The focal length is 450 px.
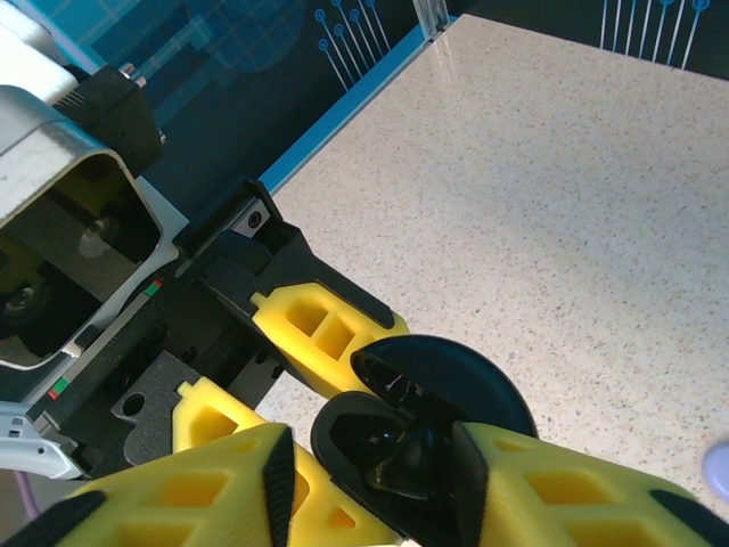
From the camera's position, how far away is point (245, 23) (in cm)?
63.9

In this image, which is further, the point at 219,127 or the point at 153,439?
the point at 219,127

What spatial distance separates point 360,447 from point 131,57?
0.651 m

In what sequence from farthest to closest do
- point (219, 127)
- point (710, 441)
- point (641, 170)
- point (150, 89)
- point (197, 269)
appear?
point (219, 127)
point (150, 89)
point (641, 170)
point (710, 441)
point (197, 269)

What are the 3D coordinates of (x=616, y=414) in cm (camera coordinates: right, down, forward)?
(23.2, 12.6, 40.9)

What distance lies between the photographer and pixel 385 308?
0.125m

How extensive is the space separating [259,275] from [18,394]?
832mm

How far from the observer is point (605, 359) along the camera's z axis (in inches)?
17.10

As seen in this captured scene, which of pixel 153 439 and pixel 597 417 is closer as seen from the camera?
pixel 153 439

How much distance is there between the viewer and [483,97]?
0.660 m

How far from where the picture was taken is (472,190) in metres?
0.589

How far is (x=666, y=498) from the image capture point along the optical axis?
0.195 ft

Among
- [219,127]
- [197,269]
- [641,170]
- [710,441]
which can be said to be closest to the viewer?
[197,269]

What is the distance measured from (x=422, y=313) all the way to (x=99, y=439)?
434 millimetres

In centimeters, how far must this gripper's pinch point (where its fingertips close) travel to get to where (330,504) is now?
2.4

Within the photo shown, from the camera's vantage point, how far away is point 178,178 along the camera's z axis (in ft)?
2.296

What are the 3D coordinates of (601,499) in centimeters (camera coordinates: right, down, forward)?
(3.3, 3.1, 6.2)

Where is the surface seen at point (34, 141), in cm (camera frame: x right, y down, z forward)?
(-5.4, -2.2, 7.2)

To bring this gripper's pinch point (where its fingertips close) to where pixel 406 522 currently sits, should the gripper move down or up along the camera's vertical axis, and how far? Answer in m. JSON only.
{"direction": "down", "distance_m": 0.017}

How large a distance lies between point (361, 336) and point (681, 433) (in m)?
0.400

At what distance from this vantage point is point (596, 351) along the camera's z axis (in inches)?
17.37

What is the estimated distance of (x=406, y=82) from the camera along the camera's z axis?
74.2cm

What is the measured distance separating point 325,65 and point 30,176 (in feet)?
2.509

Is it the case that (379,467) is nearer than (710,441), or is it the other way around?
(379,467)

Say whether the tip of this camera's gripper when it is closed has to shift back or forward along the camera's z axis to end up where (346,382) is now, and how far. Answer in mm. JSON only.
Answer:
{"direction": "forward", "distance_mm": 23}

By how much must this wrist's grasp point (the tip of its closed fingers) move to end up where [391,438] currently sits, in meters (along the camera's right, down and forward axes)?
(0.004, 0.001, 0.007)

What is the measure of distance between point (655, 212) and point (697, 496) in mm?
282
